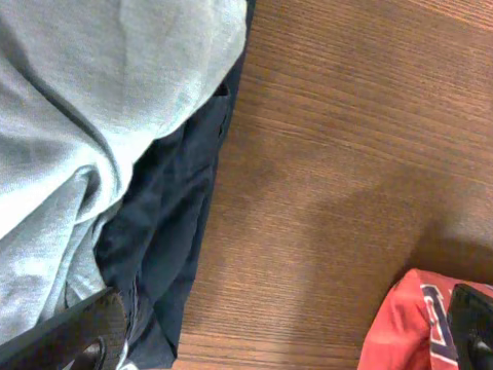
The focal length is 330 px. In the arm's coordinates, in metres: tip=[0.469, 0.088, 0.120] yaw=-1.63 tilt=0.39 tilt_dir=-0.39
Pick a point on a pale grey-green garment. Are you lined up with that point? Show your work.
Pale grey-green garment: at (88, 73)
Where the gripper would land: (262, 218)
Offset right in the picture ≈ -0.065 m
Offset up in the picture ≈ 0.070 m
Picture right, in the arm's axes = (cos(yaw), sin(yaw)) = (cos(-1.63), sin(-1.63)) = (-0.059, -0.998)
Picture up, in the arm's axes = (-sin(yaw), cos(yaw)) = (0.998, -0.059)
Move = offset right · picture right + offset up · picture up = -0.065 · (-0.059, -0.998) + 0.070 · (0.998, -0.059) = (0.074, 0.061) m
New position = tip + move = (0.469, 0.088) + (0.074, 0.061) = (0.543, 0.149) m
Distance to move = √(0.074² + 0.061²) = 0.096 m
Lined up (within 0.02 m)? 0.096 ≥ 0.02, so no
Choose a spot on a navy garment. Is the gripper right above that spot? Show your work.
Navy garment: at (178, 152)
Where the gripper would land: (262, 218)
Offset right in the picture ≈ -0.043 m
Offset up in the picture ≈ 0.043 m
Picture right, in the arm's axes = (cos(yaw), sin(yaw)) = (cos(-1.63), sin(-1.63)) = (-0.059, -0.998)
Picture up, in the arm's axes = (-sin(yaw), cos(yaw)) = (0.998, -0.059)
Move = offset right · picture right + offset up · picture up = -0.043 · (-0.059, -0.998) + 0.043 · (0.998, -0.059) = (0.045, 0.040) m
New position = tip + move = (0.469, 0.088) + (0.045, 0.040) = (0.514, 0.128) m
Distance to move = √(0.045² + 0.040²) = 0.060 m
Lined up (within 0.02 m)? 0.060 ≥ 0.02, so no
